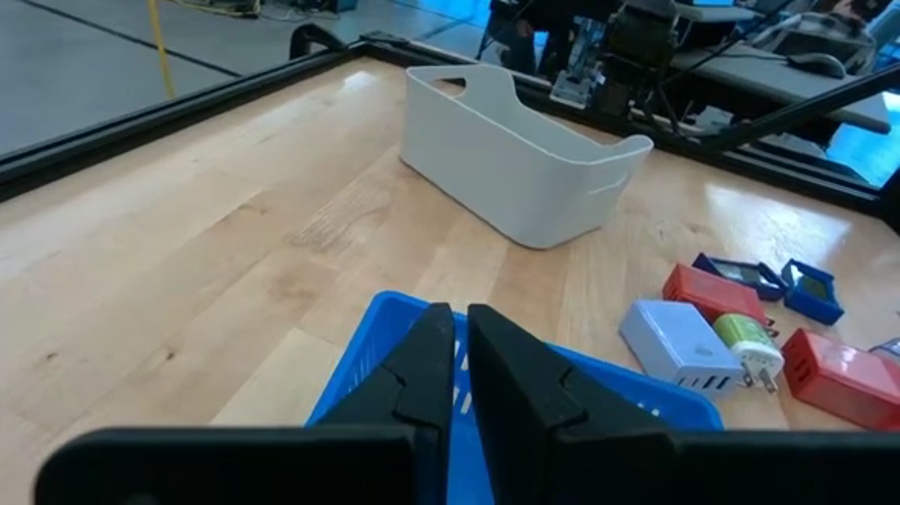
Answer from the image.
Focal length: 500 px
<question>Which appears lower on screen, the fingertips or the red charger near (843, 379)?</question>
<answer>The red charger near (843, 379) is lower in the camera image.</answer>
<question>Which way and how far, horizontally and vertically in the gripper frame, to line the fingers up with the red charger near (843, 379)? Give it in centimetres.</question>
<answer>You'd move 25.5 cm to the right and 13.2 cm down.</answer>
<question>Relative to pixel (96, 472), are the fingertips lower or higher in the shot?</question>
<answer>In the shot, the fingertips appear higher than pixel (96, 472).</answer>
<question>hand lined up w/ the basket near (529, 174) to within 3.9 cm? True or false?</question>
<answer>false</answer>
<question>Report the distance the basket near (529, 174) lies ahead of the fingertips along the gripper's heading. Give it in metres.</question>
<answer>About 0.271 m.</answer>
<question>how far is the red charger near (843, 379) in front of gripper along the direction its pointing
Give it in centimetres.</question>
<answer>About 15.8 cm, forward only.</answer>
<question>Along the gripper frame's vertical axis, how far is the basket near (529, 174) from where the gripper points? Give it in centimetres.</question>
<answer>The TCP, moving up or down in the gripper's frame to center on the basket near (529, 174), needs to go 3.0 cm down.</answer>
